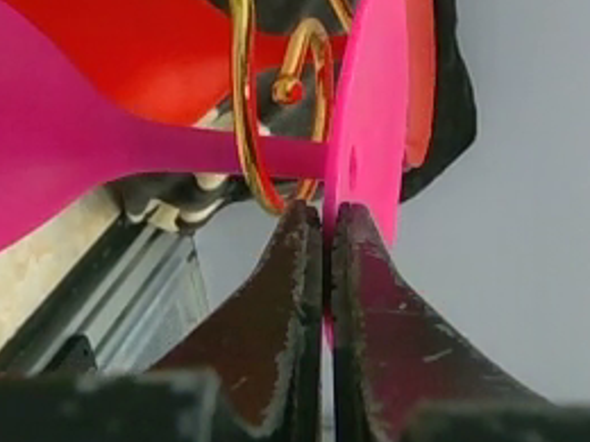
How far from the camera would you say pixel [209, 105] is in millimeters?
293 mm

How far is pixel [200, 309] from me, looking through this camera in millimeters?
945 mm

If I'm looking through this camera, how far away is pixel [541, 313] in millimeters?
843 mm

